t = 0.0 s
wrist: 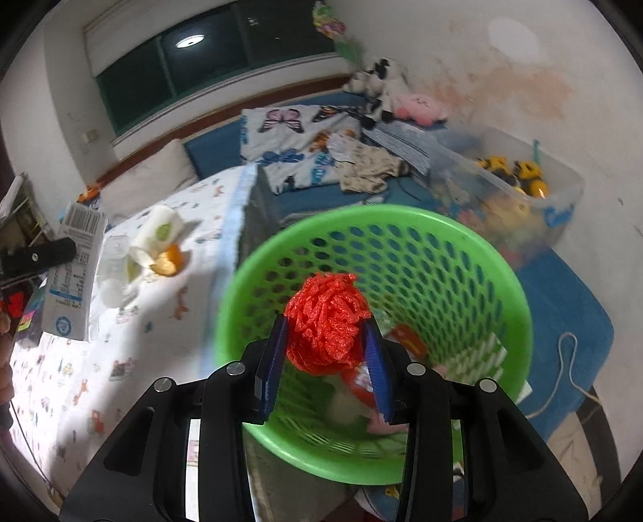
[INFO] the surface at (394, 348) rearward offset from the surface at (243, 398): 2.2 cm
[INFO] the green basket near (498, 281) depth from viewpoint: 19.0 cm
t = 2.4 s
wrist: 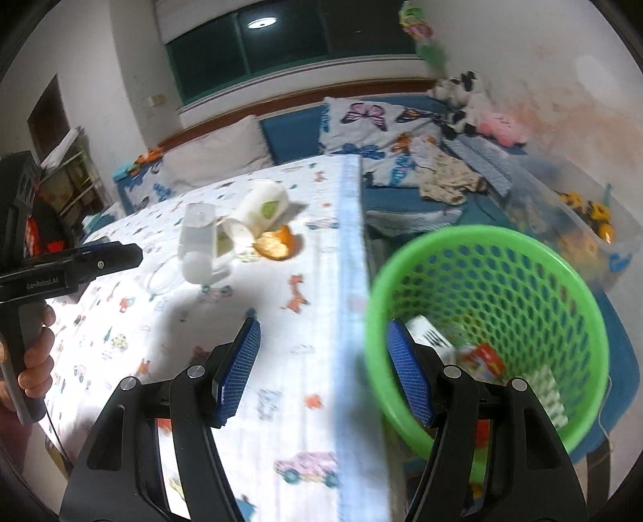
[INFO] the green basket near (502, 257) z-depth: 25.3 cm
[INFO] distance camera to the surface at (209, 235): 31.6 cm
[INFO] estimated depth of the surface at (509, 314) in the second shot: 27.8 cm
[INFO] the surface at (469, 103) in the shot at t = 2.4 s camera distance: 81.9 cm
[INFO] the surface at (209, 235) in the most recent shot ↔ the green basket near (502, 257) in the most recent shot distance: 38.9 cm
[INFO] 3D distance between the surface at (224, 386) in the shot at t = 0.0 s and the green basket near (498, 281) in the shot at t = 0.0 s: 23.3 cm
